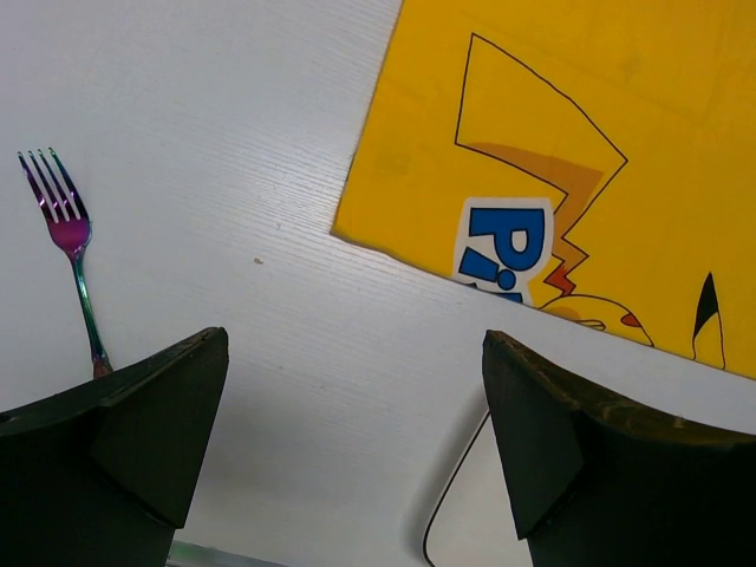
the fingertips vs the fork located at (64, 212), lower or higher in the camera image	lower
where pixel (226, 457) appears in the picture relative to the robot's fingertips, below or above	below
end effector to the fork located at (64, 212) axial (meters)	0.155
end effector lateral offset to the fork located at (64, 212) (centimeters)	20.4 left
